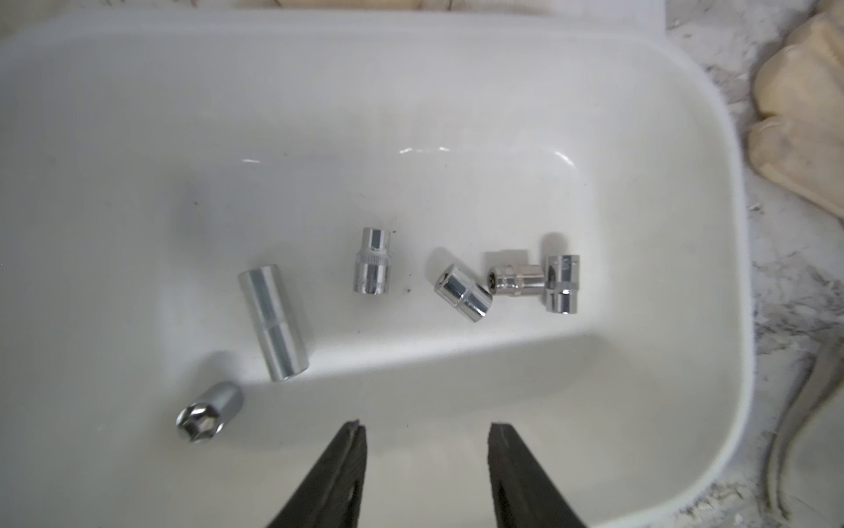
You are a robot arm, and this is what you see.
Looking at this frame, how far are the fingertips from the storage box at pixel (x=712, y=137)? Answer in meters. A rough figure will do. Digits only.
0.14
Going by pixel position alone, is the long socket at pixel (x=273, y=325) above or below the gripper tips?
above
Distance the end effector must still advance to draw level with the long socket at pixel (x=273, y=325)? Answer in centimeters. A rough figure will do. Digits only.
5
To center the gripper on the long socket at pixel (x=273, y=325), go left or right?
left
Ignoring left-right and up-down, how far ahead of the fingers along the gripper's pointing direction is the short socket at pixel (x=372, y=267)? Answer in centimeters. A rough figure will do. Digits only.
7
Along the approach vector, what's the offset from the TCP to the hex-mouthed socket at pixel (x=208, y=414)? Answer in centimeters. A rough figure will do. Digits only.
3
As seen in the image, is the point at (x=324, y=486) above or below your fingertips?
below
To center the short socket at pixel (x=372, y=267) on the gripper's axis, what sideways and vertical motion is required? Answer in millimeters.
27 to the left / 22 up
